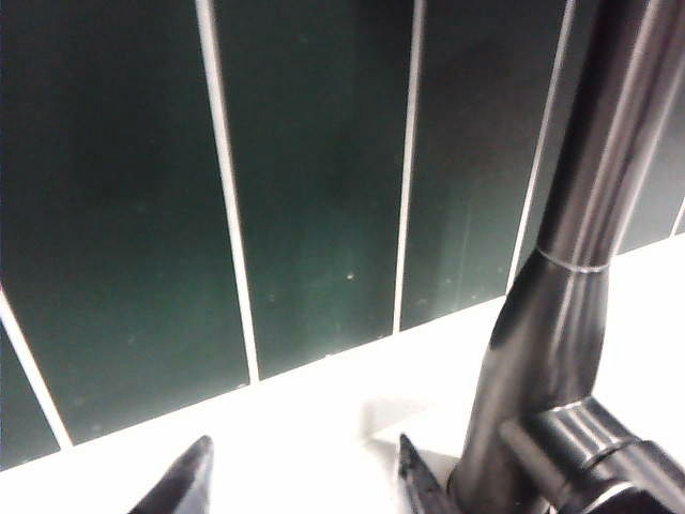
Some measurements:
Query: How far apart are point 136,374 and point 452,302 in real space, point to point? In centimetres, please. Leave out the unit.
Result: 16.3
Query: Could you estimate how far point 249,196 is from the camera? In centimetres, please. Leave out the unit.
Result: 18.3
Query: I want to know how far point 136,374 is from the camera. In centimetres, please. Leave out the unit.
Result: 19.7
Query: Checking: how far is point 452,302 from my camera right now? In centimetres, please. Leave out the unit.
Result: 27.2
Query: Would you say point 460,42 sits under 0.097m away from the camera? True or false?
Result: false
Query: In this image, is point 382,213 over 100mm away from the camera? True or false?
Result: true
